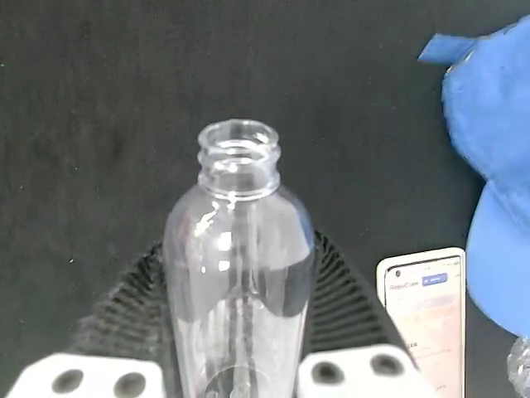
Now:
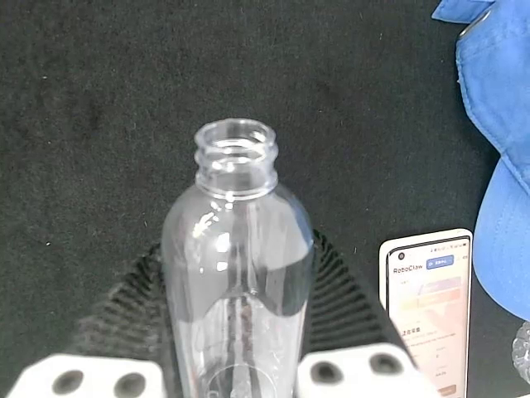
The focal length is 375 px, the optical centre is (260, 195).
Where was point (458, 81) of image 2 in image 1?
[444, 116]
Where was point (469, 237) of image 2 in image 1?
[460, 256]
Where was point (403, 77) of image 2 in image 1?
[395, 109]
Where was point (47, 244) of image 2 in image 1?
[70, 261]
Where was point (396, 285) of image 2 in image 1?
[393, 301]
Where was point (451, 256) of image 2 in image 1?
[445, 274]
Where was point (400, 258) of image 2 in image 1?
[397, 275]
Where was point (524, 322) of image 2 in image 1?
[517, 338]
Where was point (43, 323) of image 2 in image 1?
[63, 338]
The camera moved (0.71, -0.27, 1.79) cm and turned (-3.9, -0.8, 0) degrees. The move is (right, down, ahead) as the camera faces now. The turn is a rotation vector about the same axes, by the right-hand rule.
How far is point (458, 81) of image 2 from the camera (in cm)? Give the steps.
In image 1: (444, 116)
Lens distortion: small
Corrected for the turn = (444, 116) rotated by (3.9, 0.8, 0) degrees = (454, 88)
Parallax in y = 88 − 81 = 7 px, too small to triangulate
Depth by eye ≈ 24.2 cm
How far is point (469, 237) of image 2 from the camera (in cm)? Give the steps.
In image 1: (460, 256)
Lens distortion: small
Corrected for the turn = (460, 256) rotated by (3.9, 0.8, 0) degrees = (465, 230)
Parallax in y = 230 − 237 = -7 px, too small to triangulate
Depth by eye ≈ 25.8 cm
